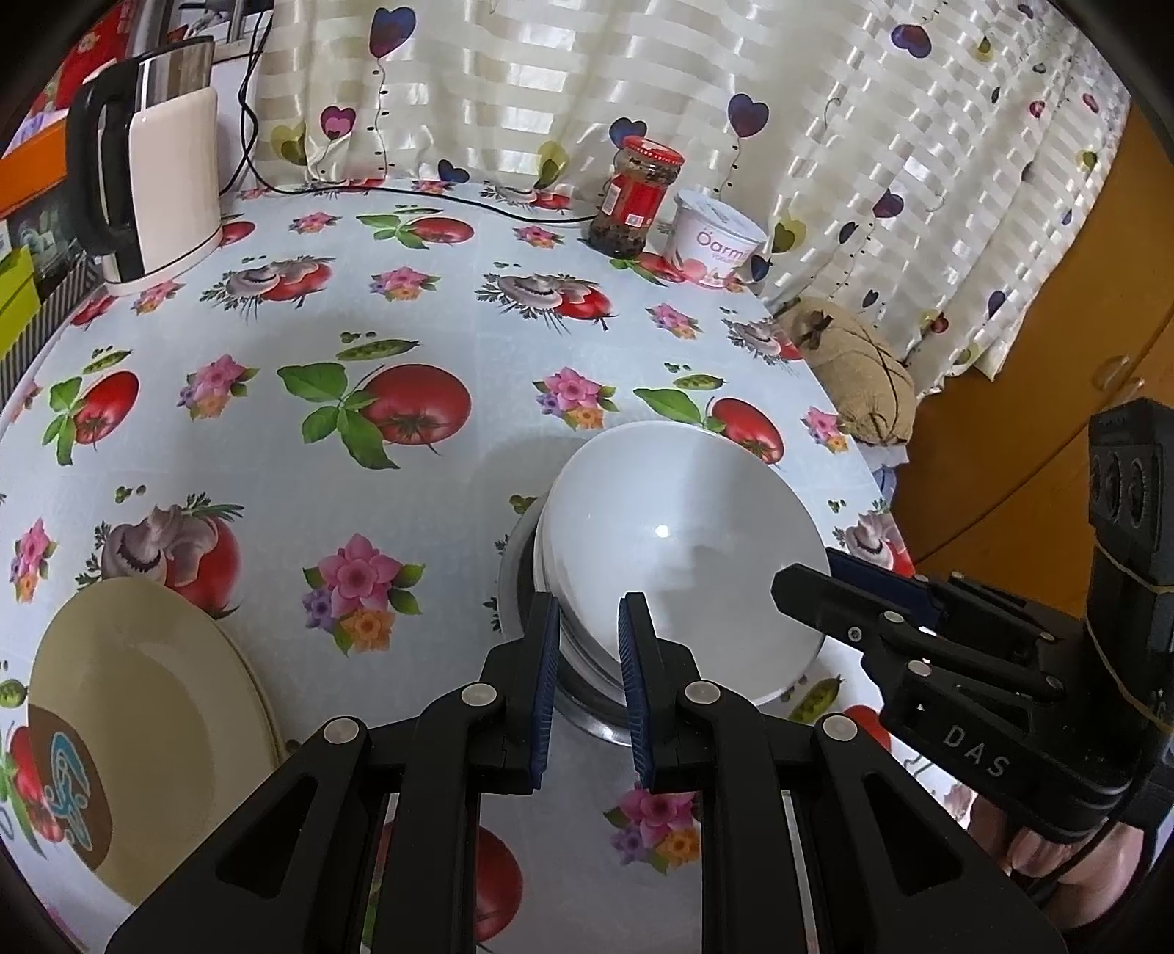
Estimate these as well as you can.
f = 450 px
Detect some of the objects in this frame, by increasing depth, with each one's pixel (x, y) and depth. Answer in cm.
- white bowl: [684, 516], 18.8 cm
- glass jar: [645, 169], 35.7 cm
- white yogurt tub: [710, 239], 42.0 cm
- brown cloth sack: [872, 395], 57.1 cm

